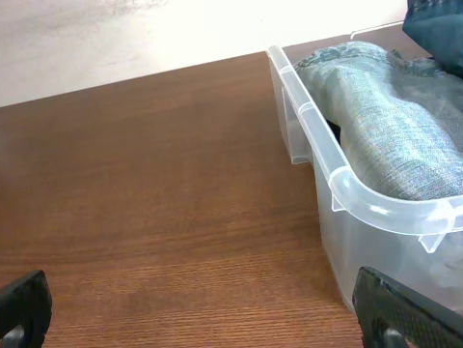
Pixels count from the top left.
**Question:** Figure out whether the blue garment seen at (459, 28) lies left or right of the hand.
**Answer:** Right

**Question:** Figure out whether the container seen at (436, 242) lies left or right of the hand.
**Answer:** Right

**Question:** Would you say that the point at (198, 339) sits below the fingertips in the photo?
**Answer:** Yes

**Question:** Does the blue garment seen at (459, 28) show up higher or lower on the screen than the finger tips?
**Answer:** Higher

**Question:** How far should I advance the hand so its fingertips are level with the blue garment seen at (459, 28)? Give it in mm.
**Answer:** 170 millimetres

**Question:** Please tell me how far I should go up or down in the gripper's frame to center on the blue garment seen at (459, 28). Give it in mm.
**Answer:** 69 millimetres up

